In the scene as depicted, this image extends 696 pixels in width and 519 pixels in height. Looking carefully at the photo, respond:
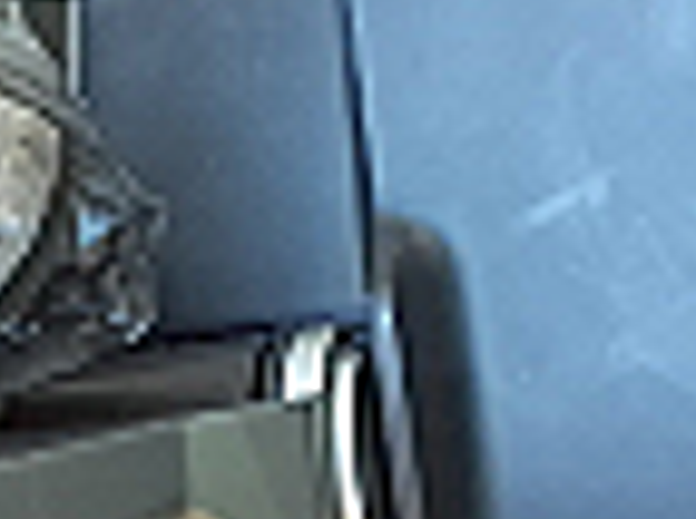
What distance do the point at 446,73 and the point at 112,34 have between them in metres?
0.203

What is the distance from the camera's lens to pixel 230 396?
0.327 meters

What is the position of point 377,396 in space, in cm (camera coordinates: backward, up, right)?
(-38.0, -5.9, 1.2)

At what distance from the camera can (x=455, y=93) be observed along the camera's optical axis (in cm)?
42.4

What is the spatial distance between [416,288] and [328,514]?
0.124 m

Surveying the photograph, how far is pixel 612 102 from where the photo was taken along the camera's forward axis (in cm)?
40.6

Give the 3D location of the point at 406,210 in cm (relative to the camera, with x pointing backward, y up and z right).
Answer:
(-41.4, 2.2, 2.6)

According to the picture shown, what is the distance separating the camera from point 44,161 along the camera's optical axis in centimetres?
29.0

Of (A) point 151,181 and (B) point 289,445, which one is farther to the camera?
(A) point 151,181

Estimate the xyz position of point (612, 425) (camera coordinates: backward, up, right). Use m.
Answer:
(-0.371, -0.069, 0.107)

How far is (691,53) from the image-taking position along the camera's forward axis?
0.402m

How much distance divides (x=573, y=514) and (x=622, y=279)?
0.329 ft

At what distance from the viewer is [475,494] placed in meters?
0.371

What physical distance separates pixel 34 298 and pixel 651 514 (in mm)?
253

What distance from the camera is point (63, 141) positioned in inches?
11.59

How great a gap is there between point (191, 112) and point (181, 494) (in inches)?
10.93

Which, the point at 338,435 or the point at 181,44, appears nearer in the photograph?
the point at 338,435

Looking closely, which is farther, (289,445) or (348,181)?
(348,181)

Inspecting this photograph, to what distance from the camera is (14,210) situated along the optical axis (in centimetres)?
28.4

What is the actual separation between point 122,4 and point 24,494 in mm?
403

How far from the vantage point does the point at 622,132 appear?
1.319 feet
